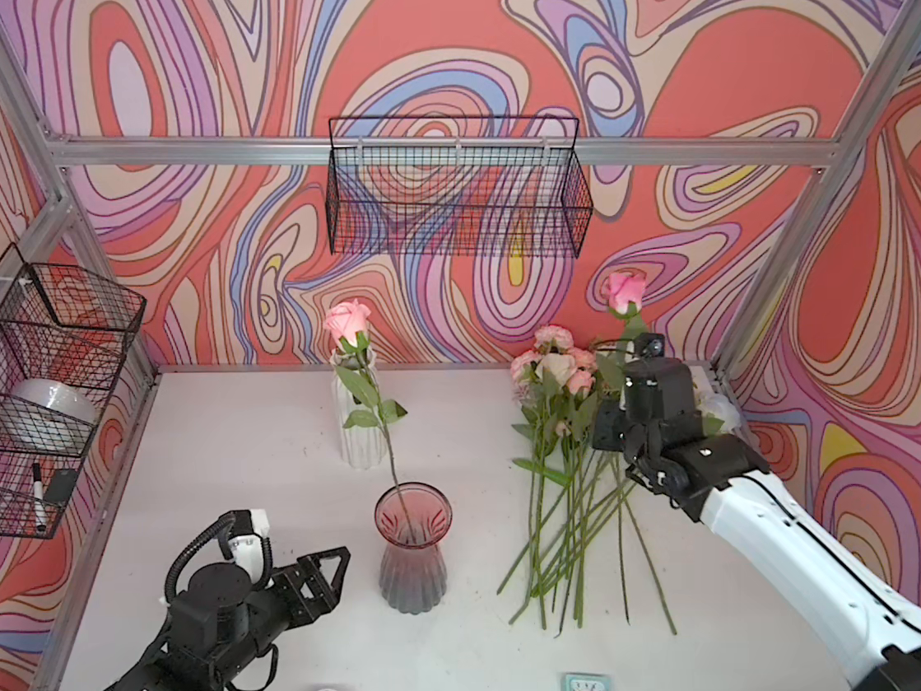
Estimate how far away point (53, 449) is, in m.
0.762
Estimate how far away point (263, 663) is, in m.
0.637
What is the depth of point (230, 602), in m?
0.543
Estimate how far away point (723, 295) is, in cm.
117.4
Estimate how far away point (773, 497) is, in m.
0.516
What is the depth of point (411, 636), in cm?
88.6
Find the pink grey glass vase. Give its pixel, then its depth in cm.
(412, 519), 82.0 cm
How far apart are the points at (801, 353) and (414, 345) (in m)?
0.704
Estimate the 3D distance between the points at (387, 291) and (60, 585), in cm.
74.8
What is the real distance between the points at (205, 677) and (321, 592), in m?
0.144
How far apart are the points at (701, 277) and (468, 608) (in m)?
0.759
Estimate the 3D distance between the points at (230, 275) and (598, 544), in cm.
80.5
